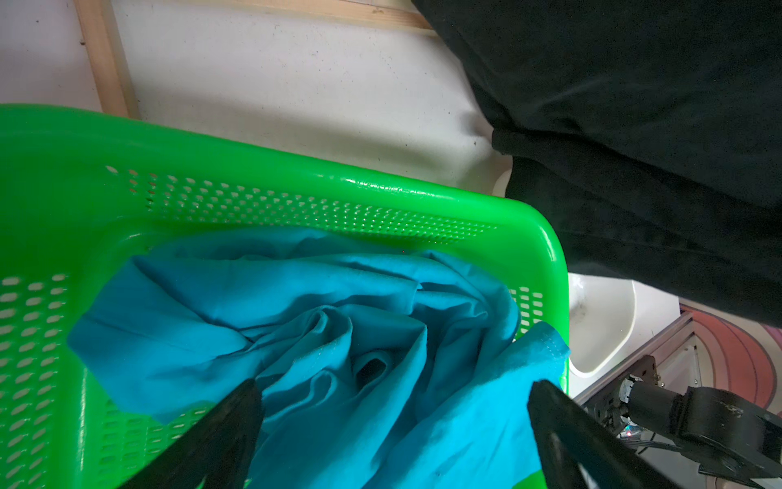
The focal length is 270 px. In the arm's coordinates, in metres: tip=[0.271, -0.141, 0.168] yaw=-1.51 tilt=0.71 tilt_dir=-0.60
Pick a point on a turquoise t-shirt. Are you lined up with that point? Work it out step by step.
Turquoise t-shirt: at (295, 318)
Going straight down, the gripper lands at: (338, 344)
Gap right in the image ≈ -0.019 m
Gap up in the image ≈ 0.011 m
Image right, in the arm's axes = (cos(yaw), sin(yaw)) = (cos(-1.51), sin(-1.51)) = (0.061, -0.998)
Image up, in the arm's axes = (-sin(yaw), cos(yaw)) = (0.998, 0.061)
Move = gap right * image right + gap up * image up = -0.019 * (0.061, -0.998) + 0.011 * (0.998, 0.061) = (0.010, 0.020) m
Target = tip + move = (0.271, -0.141) + (0.010, 0.020) = (0.281, -0.121) m
Length of the move = sqrt(0.010^2 + 0.020^2) = 0.022 m
Lined up (within 0.02 m)? 0.022 >= 0.02, so no
